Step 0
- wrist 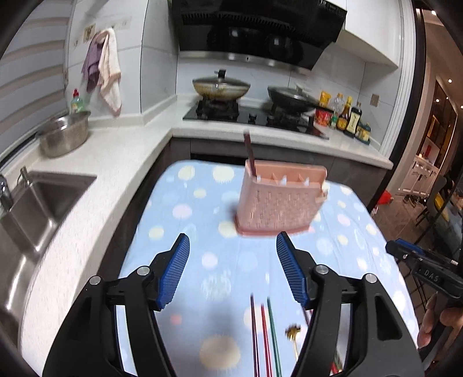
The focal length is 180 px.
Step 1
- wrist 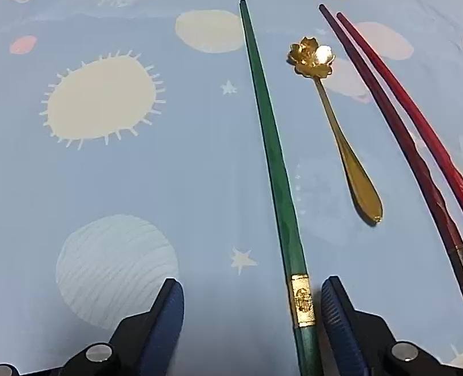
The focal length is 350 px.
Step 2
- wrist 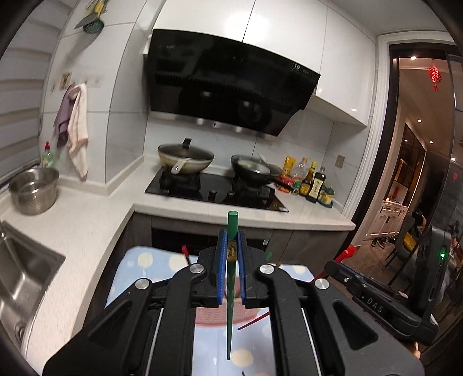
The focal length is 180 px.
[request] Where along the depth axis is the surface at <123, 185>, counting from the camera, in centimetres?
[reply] 76.3
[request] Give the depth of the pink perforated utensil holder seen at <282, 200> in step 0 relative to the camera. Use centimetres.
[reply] 31.1
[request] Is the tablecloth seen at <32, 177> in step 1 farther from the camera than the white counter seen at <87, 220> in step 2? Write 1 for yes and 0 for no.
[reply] 0
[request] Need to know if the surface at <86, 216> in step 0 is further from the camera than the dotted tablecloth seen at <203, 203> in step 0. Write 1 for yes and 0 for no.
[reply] 0
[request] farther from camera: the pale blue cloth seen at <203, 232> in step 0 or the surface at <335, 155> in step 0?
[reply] surface at <335, 155> in step 0
